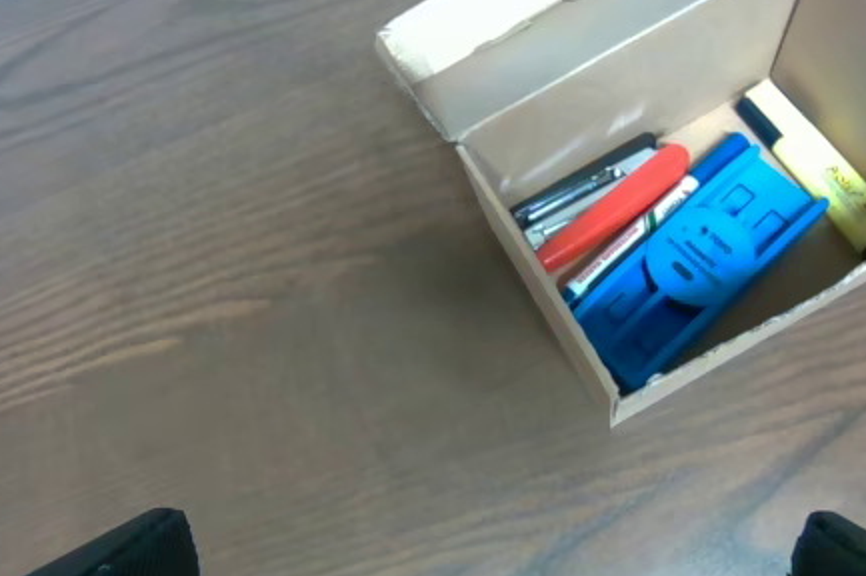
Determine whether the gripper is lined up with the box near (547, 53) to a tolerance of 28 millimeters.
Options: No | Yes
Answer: No
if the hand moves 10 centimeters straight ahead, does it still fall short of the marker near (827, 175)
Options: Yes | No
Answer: Yes
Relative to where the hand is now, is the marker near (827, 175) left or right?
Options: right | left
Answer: right
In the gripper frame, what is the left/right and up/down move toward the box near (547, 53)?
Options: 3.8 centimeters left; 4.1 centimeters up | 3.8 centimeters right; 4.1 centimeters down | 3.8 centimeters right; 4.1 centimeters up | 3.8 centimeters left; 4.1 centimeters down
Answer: 3.8 centimeters right; 4.1 centimeters up
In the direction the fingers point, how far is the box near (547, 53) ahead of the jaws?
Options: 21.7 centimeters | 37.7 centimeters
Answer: 37.7 centimeters
